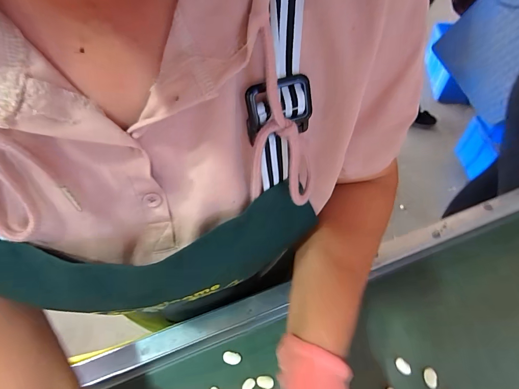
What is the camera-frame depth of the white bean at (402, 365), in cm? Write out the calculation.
Edge pixels: (395, 360), (411, 373)
Physical size across the view ≈ 2.5 cm
Apparent size = √((411 − 395)² + (373 − 360)²) = 21 px
Focal length ≈ 310 px
Distance = focal length × physical size ÷ apparent size = 310 × 2.5 ÷ 21 = 36.9 cm
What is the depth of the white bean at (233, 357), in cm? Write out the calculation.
Edge pixels: (222, 358), (241, 358)
Physical size across the view ≈ 2.3 cm
Apparent size = 241 − 222 = 19 px
Distance = focal length × physical size ÷ apparent size = 310 × 2.3 ÷ 19 = 37.5 cm
